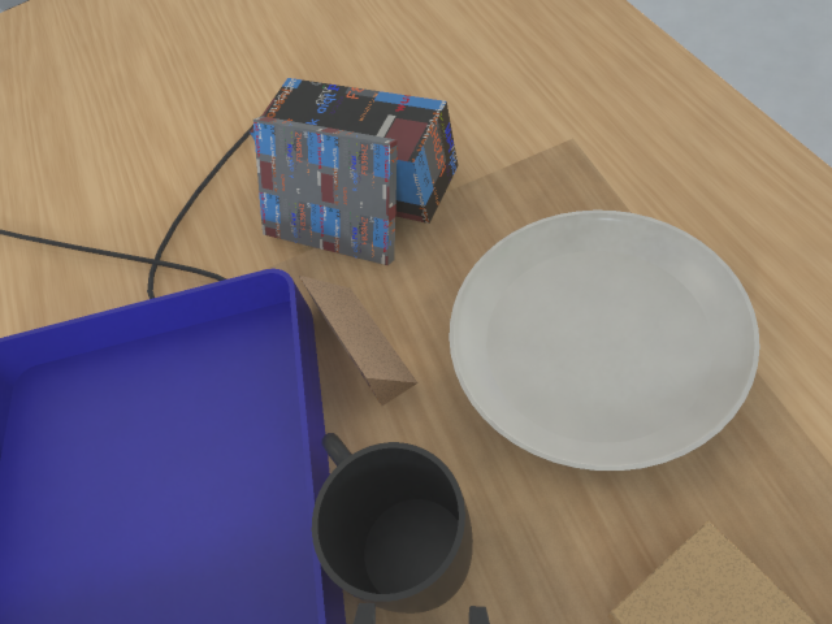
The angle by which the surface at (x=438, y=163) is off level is 90°.
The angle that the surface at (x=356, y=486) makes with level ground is 88°.
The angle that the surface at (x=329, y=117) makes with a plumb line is 90°.
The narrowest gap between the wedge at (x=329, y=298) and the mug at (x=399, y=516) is 3.9 cm.
